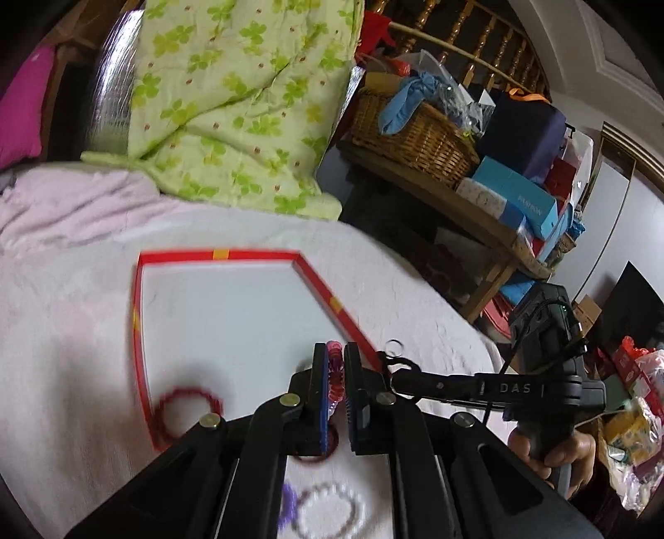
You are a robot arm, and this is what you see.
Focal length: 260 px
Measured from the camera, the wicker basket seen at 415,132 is 633 mm away.
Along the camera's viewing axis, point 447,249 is 904 mm out.
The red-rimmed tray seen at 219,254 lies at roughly 356 mm from the camera.
